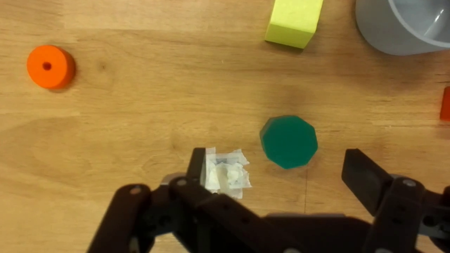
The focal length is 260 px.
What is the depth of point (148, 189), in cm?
10.9
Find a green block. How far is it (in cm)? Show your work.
Position in the image: (289, 142)
Edge pixels: (262, 147), (316, 135)
Span in the image = sqrt((316 - 262)**2 + (147 - 135)**2) = 55 px
Actual span ~ 3.8 cm
Depth = focal length * actual span / span in the image = 260 * 3.8 / 55 = 18.0 cm
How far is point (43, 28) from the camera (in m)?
0.224
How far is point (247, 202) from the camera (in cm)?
22.7
